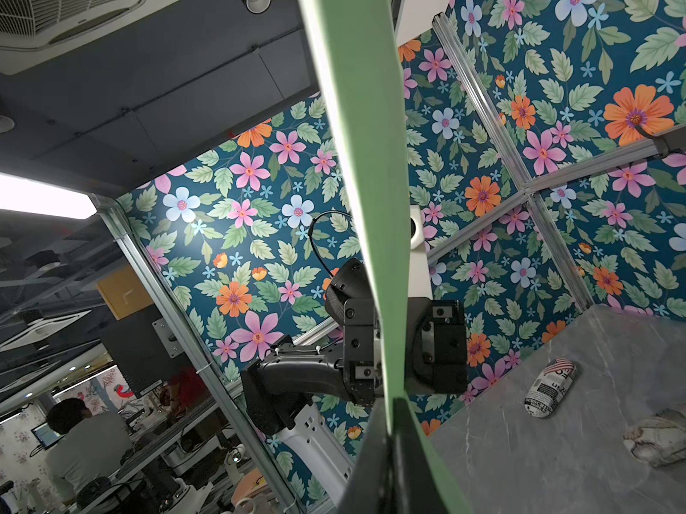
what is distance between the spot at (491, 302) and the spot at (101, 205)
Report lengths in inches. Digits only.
40.8
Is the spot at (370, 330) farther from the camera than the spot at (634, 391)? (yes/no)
no
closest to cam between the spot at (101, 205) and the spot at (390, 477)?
spot at (390, 477)
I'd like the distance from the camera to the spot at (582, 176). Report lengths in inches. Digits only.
24.7
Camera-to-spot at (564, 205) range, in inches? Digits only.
28.5
